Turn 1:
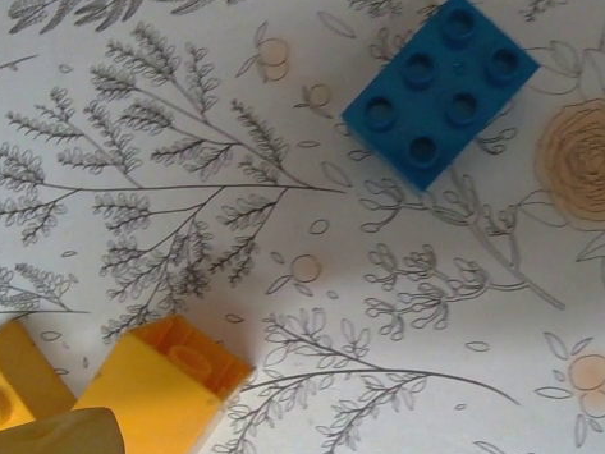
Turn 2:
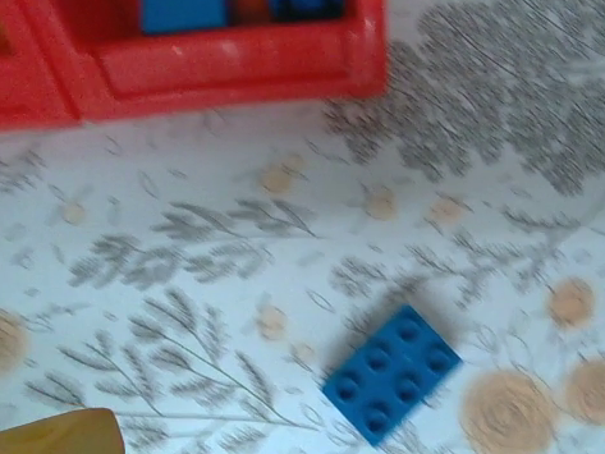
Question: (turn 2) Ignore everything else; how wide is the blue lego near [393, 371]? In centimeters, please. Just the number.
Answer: 3.1

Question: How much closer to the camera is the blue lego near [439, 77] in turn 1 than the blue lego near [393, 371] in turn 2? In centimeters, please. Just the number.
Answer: 5.5

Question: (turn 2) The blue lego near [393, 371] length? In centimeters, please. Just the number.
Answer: 4.7

